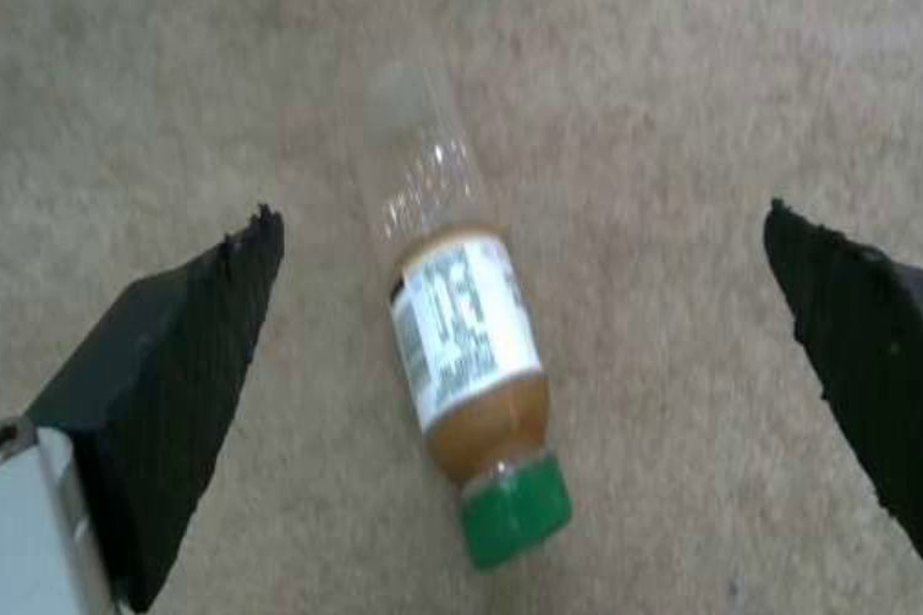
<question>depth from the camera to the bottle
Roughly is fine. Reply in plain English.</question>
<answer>I'd estimate 22 cm.</answer>
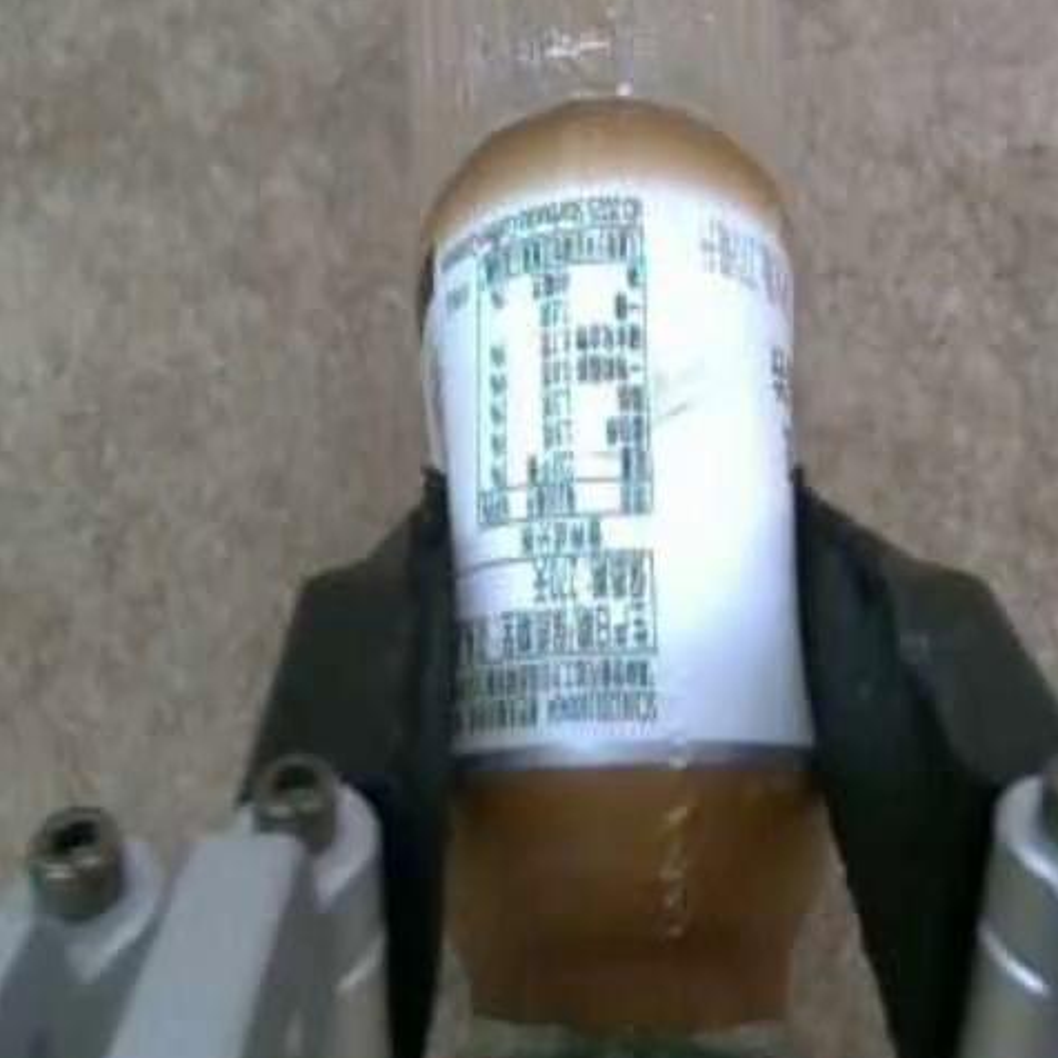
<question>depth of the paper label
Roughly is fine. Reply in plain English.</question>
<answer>I'd estimate 12 cm.</answer>
